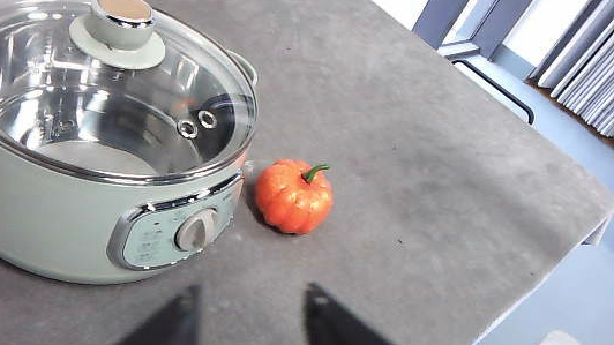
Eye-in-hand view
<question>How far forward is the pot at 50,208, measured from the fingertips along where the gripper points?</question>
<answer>Counting only the direction the gripper points, the pot at 50,208 is ahead of the jaw tips by 21.4 cm.</answer>
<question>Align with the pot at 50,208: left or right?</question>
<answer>With respect to the fingers, the pot at 50,208 is located on the left.</answer>
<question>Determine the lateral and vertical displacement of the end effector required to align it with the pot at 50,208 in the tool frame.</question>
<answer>To line the gripper up with the pot at 50,208 in its own frame, it should move 13.6 cm to the left and 6.0 cm down.</answer>
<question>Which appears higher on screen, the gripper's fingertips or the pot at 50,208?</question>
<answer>In the photo, the pot at 50,208 appears higher than the gripper's fingertips.</answer>
